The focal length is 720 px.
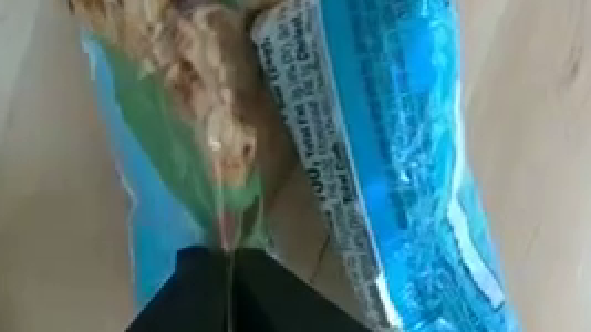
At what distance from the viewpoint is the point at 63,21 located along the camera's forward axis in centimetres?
13.1

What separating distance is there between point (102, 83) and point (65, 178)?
0.031m

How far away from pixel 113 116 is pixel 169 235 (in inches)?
0.83

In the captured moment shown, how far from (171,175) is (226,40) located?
23 mm

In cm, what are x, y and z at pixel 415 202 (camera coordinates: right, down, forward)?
(1.9, 0.6, 12.5)

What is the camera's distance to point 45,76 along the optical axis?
0.431ft

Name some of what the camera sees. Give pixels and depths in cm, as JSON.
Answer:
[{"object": "wrapper", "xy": [222, 222], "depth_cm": 10.9}]

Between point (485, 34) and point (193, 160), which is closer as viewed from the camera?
point (193, 160)

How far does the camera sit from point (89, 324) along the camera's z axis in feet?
0.461

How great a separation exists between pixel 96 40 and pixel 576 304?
11.7cm

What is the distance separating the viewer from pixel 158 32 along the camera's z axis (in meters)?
0.107

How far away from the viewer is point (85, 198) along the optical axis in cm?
13.7

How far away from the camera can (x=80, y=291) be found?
139 mm

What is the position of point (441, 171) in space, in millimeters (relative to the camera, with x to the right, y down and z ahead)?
(24, 1, 127)

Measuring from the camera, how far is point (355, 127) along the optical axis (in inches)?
4.78

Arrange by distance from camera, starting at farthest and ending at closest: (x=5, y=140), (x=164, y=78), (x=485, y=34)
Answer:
(x=485, y=34) > (x=5, y=140) > (x=164, y=78)

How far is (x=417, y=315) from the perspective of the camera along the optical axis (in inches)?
4.98

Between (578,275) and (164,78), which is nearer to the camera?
(164,78)
